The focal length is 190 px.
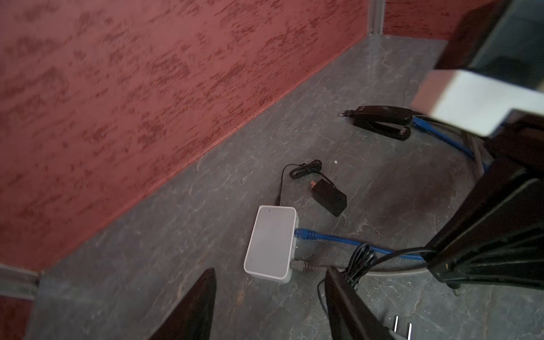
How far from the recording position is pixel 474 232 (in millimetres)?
118

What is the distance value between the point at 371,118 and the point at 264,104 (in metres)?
0.314

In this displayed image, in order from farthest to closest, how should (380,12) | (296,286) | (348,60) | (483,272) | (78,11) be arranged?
(380,12) > (348,60) > (78,11) > (296,286) > (483,272)

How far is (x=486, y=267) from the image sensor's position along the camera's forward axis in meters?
0.121

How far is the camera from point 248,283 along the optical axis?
29.1 centimetres

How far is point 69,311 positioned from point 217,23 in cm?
61.5

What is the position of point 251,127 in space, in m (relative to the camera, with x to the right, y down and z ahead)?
(-0.052, -0.108, 0.536)

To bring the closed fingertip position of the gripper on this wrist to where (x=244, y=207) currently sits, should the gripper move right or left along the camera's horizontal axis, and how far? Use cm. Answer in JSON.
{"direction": "left", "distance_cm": 4.9}

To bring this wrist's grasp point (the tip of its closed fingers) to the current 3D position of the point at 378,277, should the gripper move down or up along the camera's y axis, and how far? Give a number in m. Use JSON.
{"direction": "down", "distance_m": 0.080}

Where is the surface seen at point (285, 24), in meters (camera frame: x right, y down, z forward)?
(0.041, -0.351, 0.500)

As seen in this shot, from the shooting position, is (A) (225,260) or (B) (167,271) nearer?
(A) (225,260)

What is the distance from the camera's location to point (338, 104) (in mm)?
474

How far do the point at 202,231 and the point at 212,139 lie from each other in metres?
0.263

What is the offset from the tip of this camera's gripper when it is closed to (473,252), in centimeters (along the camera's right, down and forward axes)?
(12.5, -0.3, 2.3)

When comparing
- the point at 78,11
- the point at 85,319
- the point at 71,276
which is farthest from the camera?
the point at 71,276

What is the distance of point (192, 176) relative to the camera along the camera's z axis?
1.598 feet

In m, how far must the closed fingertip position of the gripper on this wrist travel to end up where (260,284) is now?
0.221

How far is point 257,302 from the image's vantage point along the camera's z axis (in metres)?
0.272

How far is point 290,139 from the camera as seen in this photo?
452mm

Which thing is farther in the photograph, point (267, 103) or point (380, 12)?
point (380, 12)

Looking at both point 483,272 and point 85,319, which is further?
point 85,319

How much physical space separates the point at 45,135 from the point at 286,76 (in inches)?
21.94

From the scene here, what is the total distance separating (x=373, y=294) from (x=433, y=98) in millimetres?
236

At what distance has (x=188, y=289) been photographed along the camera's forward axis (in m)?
0.316

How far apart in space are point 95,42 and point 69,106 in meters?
0.124

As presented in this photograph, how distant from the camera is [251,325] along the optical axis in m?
0.259

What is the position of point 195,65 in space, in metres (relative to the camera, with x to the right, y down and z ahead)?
(-0.169, -0.219, 0.436)
